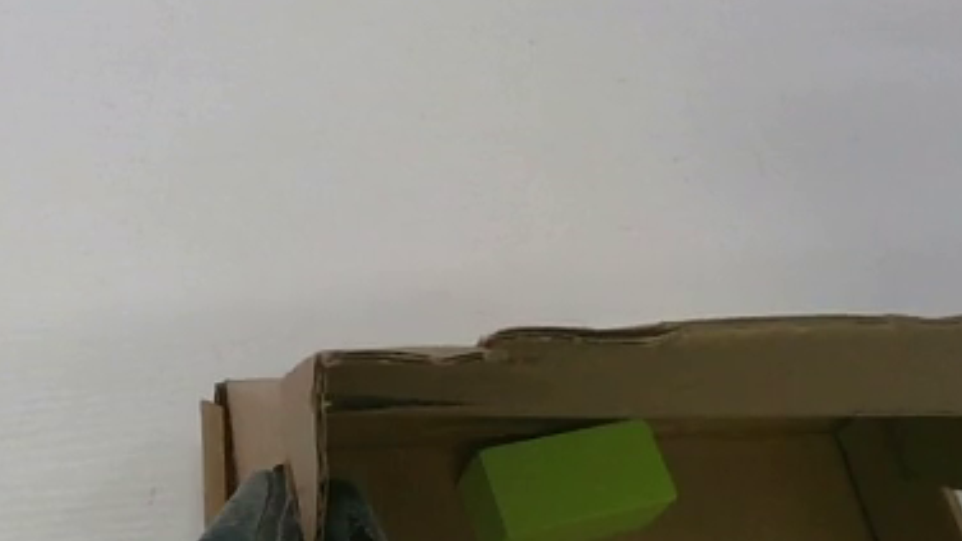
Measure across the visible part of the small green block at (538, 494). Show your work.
Physical size ≈ 5.3 cm
Edge pixels: (467, 511), (664, 467)
Size in the image = √((664 − 467)² + (511 − 467)²) = 202 px
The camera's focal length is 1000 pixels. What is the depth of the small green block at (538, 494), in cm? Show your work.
Depth = focal length × physical size ÷ size in the image = 1000 × 5.3 ÷ 202 = 26.2 cm
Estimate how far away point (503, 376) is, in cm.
13.9
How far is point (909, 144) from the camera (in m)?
0.369
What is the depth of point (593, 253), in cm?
32.5
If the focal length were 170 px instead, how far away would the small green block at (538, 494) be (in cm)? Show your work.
Depth = focal length × physical size ÷ size in the image = 170 × 5.3 ÷ 202 = 4.5 cm
